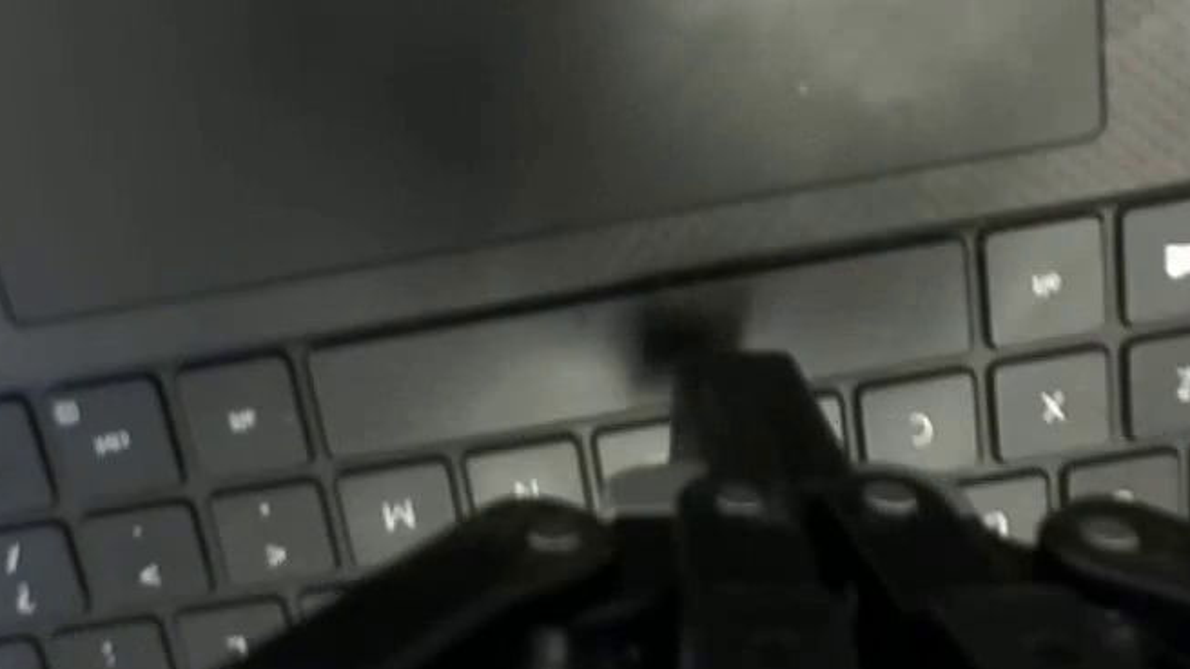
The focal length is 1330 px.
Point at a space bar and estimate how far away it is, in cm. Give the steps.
Pixel: (532, 368)
Edge pixels: (318, 407), (965, 295)
Size in the image = √((965 - 318)² + (407 - 295)²) = 657 px
Physical size ≈ 8.9 cm
Distance = focal length × physical size / size in the image = 1330 × 8.9 / 657 = 18.0 cm
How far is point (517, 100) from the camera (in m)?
0.169
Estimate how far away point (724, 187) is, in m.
0.174
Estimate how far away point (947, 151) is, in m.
0.173
